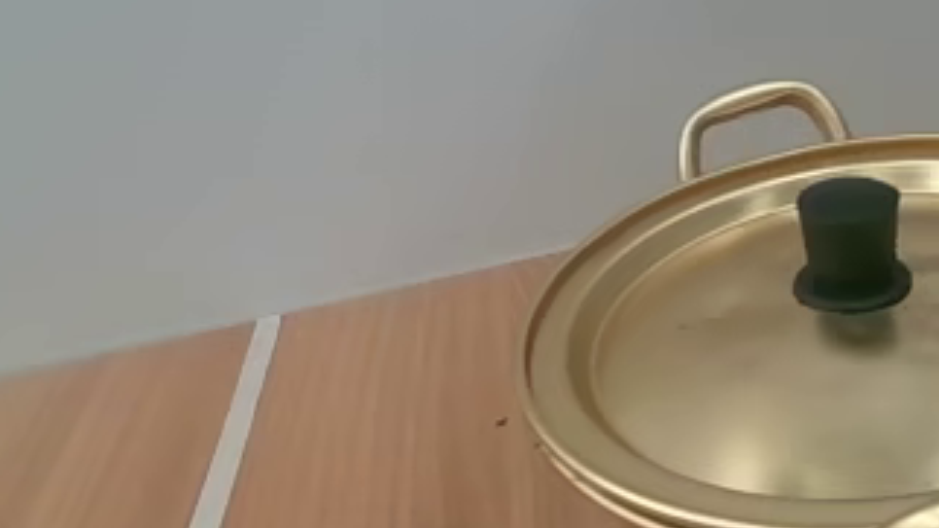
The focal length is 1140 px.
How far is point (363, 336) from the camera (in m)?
0.472
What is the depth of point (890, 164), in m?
0.326
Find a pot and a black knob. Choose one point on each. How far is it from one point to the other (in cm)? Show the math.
Pot: at (890, 392), depth ≈ 24.1 cm
Black knob: at (850, 214), depth ≈ 25.8 cm
Offset across the image ≈ 4.0 cm
Depth offset = 25.8 - 24.1 = 1.7 cm
Total distance = √(offset across the image² + depth offset²) = √(4.0² + 1.7²) = 4.3 cm
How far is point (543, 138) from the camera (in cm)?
46.6
